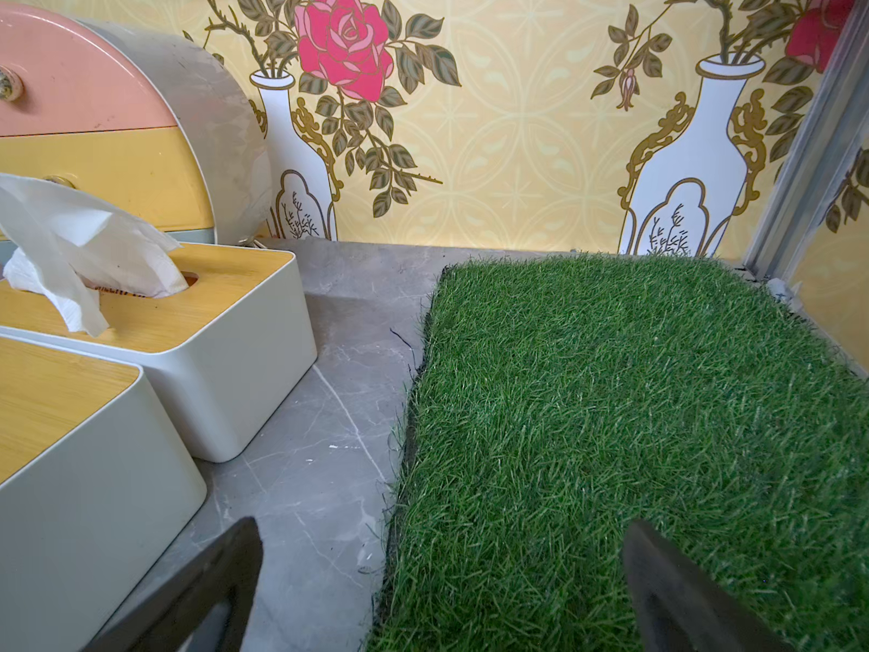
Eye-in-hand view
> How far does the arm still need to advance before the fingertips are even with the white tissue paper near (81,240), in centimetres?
13
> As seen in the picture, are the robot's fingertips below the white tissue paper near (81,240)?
yes
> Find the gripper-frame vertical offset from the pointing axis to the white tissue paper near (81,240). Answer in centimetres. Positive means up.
4
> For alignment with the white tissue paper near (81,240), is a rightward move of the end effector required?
no
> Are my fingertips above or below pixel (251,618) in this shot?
above
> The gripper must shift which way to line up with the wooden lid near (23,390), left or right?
left
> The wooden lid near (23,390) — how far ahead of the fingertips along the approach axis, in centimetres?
9
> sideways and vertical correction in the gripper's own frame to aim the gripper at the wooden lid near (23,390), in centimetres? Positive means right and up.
[-21, -2]
